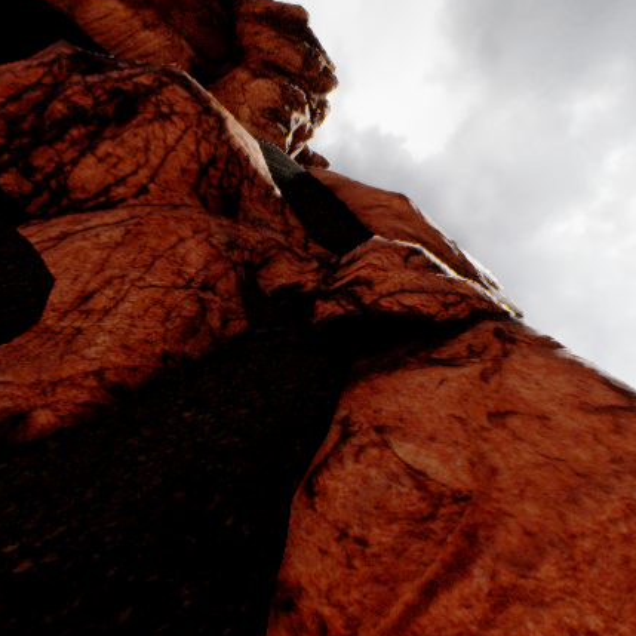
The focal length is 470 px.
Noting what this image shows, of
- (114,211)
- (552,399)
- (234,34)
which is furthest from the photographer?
(234,34)

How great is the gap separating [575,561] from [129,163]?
22.2ft

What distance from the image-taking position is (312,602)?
11.5 ft

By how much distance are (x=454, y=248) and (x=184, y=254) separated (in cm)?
657

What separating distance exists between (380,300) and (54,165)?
466cm

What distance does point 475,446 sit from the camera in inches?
163

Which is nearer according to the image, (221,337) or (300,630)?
(300,630)

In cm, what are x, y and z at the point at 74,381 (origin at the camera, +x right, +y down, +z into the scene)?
(-225, 59, 428)

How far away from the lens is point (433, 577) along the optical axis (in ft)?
10.9

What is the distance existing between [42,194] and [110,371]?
3.25m

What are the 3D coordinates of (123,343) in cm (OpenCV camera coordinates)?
(-193, 26, 464)

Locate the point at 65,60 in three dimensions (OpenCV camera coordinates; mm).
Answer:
(-3983, -4045, 7593)

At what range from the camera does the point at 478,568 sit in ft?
10.8

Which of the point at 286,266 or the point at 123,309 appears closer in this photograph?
the point at 123,309

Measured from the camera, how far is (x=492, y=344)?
17.6 ft

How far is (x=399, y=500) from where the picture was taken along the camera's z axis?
151 inches

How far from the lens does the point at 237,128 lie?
808 cm

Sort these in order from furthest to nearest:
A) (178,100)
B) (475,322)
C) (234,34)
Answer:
(234,34) → (178,100) → (475,322)

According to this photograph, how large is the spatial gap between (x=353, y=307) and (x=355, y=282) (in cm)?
40

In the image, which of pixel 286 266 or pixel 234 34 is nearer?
pixel 286 266

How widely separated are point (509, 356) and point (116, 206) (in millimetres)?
5210

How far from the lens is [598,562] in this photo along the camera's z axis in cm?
328

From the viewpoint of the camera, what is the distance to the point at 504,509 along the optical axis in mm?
3549
